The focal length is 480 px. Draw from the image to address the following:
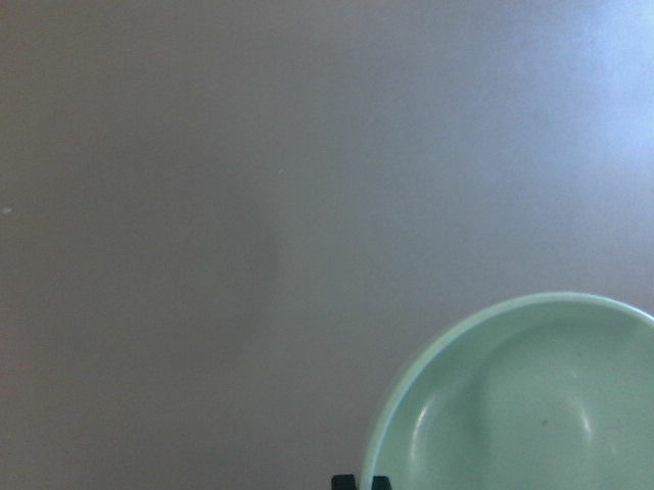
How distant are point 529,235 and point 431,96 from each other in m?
0.135

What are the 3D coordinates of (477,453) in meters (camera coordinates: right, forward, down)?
(0.060, 0.191, 0.083)

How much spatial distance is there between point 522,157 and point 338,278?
183mm

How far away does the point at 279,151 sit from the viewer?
28.2 cm

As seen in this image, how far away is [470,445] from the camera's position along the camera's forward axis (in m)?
0.191

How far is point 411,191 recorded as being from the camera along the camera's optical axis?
32.4 centimetres

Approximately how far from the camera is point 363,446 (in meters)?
0.308

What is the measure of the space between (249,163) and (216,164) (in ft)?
0.064

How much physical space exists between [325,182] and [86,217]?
0.135 metres

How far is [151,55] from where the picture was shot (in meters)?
0.251

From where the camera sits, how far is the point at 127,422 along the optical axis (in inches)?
9.69

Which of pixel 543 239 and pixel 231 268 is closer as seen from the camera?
pixel 231 268

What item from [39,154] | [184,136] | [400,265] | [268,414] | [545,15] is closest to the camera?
[39,154]

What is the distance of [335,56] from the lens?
11.73 inches

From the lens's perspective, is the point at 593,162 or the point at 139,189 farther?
the point at 593,162

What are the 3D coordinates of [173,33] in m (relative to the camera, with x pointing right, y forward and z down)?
(-0.083, 0.256, -0.116)

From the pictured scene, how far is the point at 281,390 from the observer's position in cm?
28.3

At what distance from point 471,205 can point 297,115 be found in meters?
0.145

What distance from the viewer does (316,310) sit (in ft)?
0.961

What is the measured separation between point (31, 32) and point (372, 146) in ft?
0.638

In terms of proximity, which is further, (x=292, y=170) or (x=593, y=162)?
(x=593, y=162)

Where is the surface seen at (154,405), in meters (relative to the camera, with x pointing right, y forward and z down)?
(-0.091, 0.252, 0.084)

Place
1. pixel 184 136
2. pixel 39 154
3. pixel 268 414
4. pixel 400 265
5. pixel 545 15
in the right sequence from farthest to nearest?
pixel 545 15, pixel 400 265, pixel 268 414, pixel 184 136, pixel 39 154
